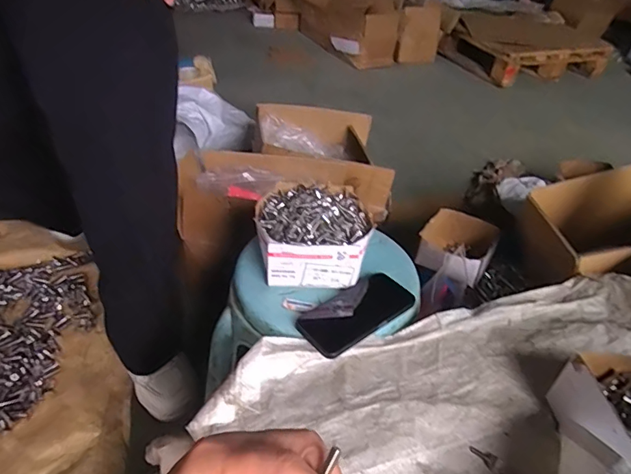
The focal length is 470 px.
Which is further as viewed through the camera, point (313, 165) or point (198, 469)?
point (313, 165)

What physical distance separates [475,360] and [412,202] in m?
1.040

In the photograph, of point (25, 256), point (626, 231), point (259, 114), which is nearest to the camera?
point (626, 231)

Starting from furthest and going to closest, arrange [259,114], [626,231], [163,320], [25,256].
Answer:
[259,114]
[25,256]
[626,231]
[163,320]

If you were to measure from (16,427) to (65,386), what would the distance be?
9.4 cm

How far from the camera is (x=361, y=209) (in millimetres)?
720

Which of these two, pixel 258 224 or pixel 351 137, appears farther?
pixel 351 137

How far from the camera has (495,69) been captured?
2.413 m

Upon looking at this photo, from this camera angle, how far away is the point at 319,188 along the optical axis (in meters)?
0.744

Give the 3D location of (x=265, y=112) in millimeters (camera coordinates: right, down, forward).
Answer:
(-144, -355, 1340)

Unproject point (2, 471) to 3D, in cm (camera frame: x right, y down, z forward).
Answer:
(-49.6, 37.2, 74.2)

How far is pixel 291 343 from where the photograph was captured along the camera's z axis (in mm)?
588

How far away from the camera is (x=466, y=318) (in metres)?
0.655

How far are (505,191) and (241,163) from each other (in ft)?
2.735

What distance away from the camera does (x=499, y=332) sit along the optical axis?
65.7 cm

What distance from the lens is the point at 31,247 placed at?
117.7 cm

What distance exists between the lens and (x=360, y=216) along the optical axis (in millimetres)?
708

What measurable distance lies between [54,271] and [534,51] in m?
2.503

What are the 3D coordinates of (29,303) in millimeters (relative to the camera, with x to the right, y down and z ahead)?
(-626, 146, 1024)

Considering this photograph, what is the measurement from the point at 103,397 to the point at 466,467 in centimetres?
66.1

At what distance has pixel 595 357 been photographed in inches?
21.64

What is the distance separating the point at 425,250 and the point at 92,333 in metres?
0.724

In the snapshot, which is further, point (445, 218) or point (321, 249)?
point (445, 218)
